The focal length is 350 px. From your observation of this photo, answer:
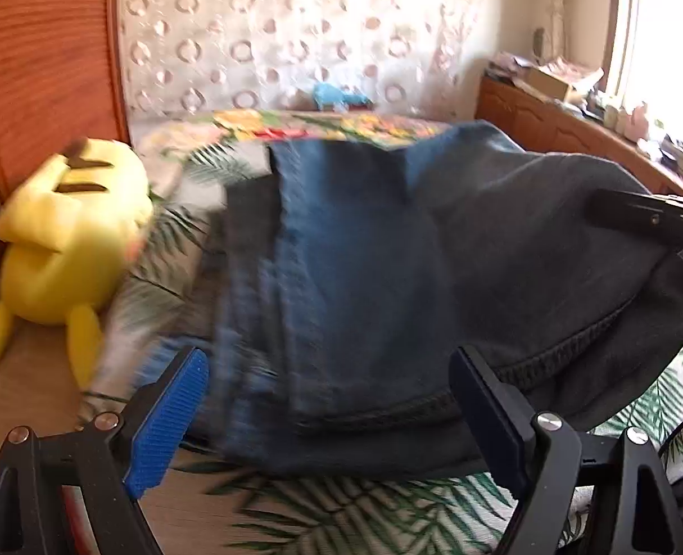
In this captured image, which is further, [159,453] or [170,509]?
[170,509]

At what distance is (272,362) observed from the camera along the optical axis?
6.59 inches

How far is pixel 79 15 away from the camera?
1.736 feet

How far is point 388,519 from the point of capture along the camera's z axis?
13.3cm

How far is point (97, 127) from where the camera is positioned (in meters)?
0.805

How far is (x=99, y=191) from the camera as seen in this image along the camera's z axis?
1.523 feet

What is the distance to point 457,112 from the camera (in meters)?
2.087

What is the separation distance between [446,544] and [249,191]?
0.831ft

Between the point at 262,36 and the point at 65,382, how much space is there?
2000mm

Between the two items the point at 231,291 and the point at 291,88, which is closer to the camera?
the point at 231,291

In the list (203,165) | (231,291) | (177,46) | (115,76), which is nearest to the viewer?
(231,291)

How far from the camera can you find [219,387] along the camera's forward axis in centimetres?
16.0

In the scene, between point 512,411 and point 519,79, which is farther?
point 519,79

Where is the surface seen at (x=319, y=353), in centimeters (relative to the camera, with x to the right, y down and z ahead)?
(-1.0, 3.7, 16.3)

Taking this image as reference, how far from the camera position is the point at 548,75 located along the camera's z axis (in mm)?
1463

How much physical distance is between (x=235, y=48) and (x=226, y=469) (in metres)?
2.132

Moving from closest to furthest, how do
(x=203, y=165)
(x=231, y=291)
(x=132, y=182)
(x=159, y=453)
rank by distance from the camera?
(x=159, y=453) < (x=231, y=291) < (x=203, y=165) < (x=132, y=182)

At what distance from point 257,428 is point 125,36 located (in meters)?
2.287

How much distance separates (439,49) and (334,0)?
0.728 meters

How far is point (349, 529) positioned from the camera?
128mm

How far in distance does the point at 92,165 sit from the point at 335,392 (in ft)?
1.961

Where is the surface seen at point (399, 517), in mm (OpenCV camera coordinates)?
(28, 114, 134)

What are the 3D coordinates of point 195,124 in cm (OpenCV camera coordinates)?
(-55.1, -57.4, 113.3)
